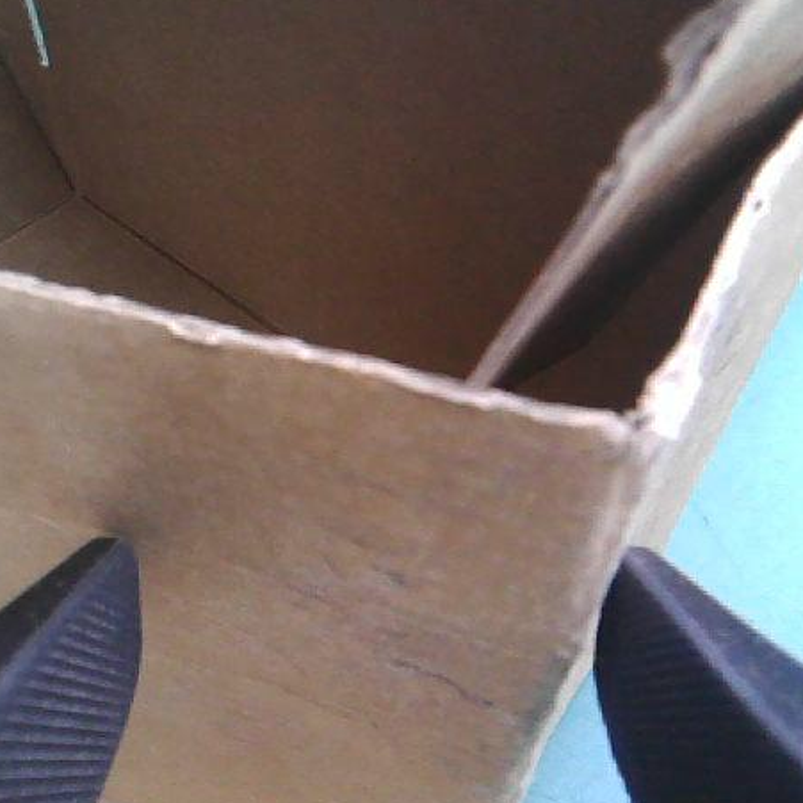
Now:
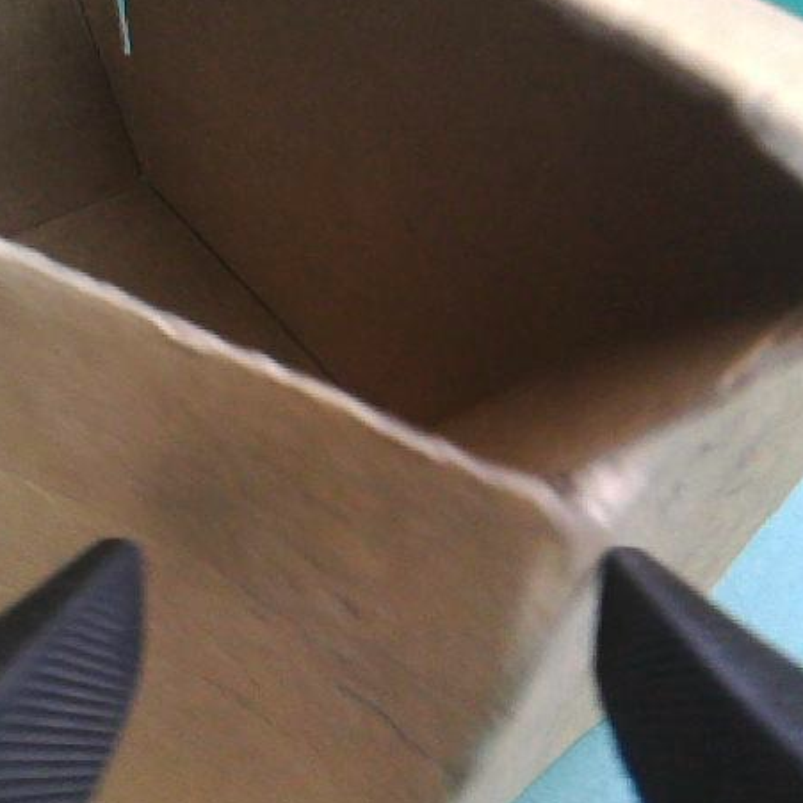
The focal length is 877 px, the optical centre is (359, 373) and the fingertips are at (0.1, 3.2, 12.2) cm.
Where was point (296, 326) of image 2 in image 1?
[257, 305]
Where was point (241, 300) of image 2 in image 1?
[195, 290]
